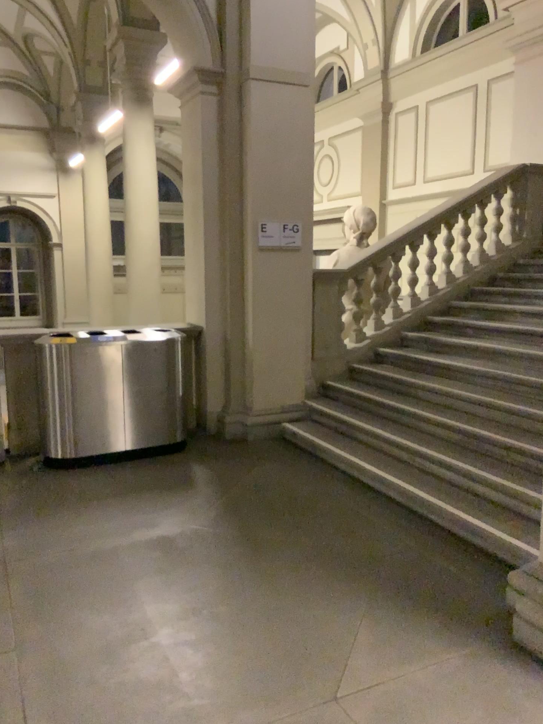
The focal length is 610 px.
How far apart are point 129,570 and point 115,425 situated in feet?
6.18

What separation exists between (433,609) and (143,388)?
291 cm

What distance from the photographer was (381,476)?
13.5 feet

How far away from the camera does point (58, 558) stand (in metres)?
3.23

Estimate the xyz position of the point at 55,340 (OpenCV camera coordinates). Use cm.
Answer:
(-163, -17, 458)

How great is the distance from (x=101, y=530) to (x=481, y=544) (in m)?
2.14

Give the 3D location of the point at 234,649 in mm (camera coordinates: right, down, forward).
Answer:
(-150, 1164, 2471)

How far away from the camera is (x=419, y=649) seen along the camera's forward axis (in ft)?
8.11

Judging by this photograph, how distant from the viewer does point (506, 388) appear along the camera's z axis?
15.5 feet

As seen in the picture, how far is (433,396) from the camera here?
4.99 meters

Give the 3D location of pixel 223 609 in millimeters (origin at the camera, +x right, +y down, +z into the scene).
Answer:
(-218, 1118, 2753)

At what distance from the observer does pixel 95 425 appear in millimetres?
4749

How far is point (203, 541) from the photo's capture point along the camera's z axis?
11.3 ft

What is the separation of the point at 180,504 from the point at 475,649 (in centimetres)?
208

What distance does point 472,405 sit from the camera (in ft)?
15.3

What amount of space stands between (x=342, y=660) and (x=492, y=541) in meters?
1.17

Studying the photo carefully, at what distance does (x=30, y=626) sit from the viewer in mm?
2625

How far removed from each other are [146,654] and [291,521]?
1432 mm
